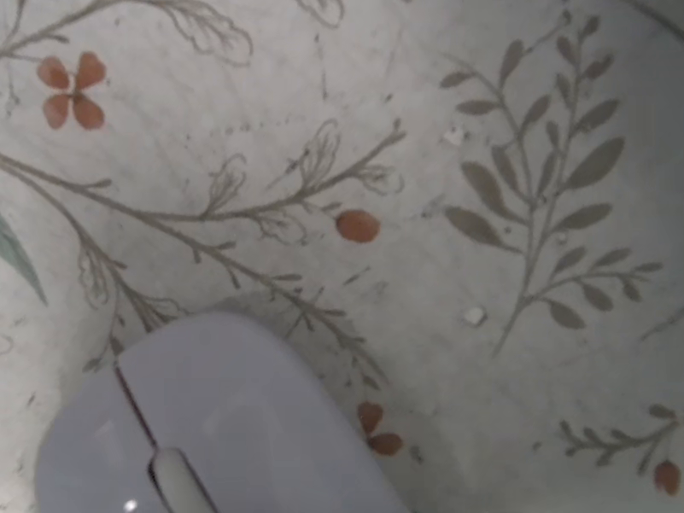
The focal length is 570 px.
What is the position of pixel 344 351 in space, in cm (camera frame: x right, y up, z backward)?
(0.0, -1.7, -11.2)

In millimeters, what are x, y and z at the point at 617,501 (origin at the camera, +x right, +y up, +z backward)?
(52, -45, -122)

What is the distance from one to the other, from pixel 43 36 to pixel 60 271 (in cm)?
4.1

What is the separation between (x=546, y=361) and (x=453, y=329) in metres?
0.019

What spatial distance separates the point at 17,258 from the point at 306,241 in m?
0.056

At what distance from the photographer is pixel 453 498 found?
0.383 feet

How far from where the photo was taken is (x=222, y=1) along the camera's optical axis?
0.105 m

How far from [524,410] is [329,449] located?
0.146 feet

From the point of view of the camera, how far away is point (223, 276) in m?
0.108

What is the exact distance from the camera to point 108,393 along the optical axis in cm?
9.1

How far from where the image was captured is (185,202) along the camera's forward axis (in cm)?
10.6

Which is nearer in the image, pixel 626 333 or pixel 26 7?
pixel 26 7

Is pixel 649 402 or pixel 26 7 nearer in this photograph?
pixel 26 7

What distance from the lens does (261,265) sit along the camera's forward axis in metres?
0.109

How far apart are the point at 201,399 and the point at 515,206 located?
0.216ft

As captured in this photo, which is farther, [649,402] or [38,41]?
[649,402]

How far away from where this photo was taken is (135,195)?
10.4 centimetres

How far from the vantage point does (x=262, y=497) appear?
0.088 metres

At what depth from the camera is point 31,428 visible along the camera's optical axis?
10.3cm

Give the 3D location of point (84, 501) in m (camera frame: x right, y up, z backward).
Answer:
(-0.043, -0.039, -0.087)
